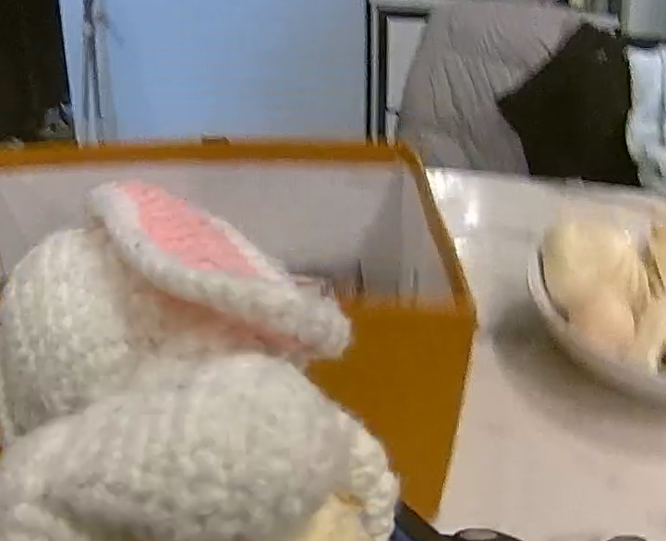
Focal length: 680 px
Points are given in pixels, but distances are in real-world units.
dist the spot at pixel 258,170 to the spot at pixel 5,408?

around 34.1 centimeters

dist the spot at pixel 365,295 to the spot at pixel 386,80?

around 167.0 centimeters

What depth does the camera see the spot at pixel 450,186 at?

around 69.9 centimeters

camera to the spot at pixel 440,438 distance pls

around 28.0 centimeters

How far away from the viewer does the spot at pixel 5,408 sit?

around 11.7 centimeters

